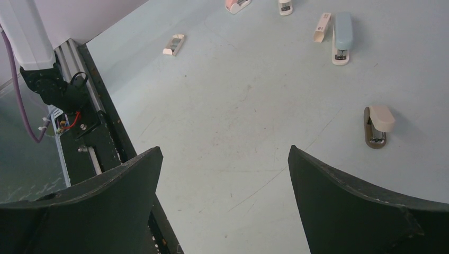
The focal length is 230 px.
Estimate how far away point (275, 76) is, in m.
0.461
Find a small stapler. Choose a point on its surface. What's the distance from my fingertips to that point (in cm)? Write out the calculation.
Where the fingertips would meet: at (224, 153), depth ≈ 14.9 cm
Small stapler: at (342, 36), depth ≈ 39.8 cm
Forward = object depth - fingertip depth = 39.8 - 14.9 = 24.9 cm
Right of the fingertips ≈ 20.5 cm
Down from the fingertips ≈ -17.5 cm
Straight-line distance = √(forward² + right² + down²) = √(24.9² + 20.5² + (-17.5)²) = 36.7 cm
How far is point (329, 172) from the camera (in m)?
0.099
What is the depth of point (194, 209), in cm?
38.8
